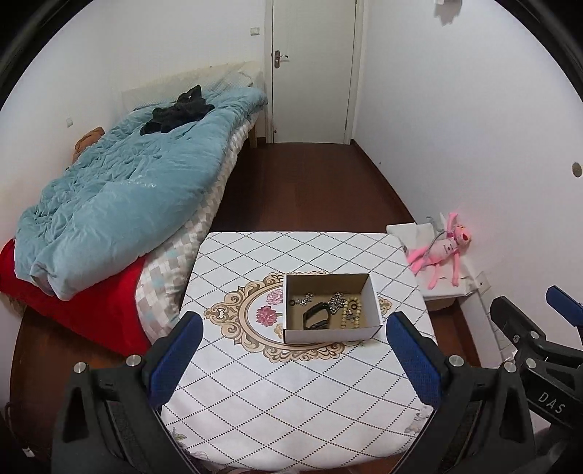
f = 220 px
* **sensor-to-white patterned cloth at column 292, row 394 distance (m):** 0.334
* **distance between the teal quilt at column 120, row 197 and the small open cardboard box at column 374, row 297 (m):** 0.644
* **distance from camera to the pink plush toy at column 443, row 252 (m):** 0.819
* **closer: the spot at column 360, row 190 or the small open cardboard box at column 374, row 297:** small open cardboard box at column 374, row 297
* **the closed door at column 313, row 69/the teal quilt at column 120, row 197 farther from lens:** closed door
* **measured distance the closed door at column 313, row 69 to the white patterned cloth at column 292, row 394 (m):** 2.333
